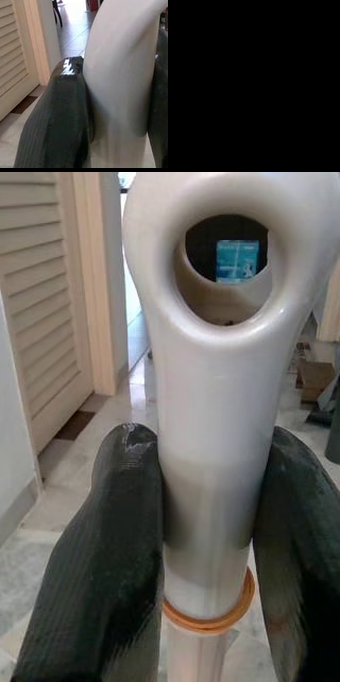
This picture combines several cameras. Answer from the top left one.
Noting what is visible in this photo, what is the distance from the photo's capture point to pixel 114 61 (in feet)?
0.213

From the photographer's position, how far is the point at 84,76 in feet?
0.245

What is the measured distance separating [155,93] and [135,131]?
16 millimetres

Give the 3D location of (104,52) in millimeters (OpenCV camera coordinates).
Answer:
(5, -8, 66)

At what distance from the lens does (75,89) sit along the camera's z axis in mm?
69

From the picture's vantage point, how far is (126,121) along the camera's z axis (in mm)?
77

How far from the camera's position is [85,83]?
7.4 centimetres

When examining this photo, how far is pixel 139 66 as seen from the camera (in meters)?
0.065

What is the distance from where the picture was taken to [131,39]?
0.061 meters

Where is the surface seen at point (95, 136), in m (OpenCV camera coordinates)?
(0.004, 0.017, 0.085)

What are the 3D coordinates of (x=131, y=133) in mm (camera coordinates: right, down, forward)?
(15, 15, 82)

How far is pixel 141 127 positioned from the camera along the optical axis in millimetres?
82

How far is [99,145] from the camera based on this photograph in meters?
0.088
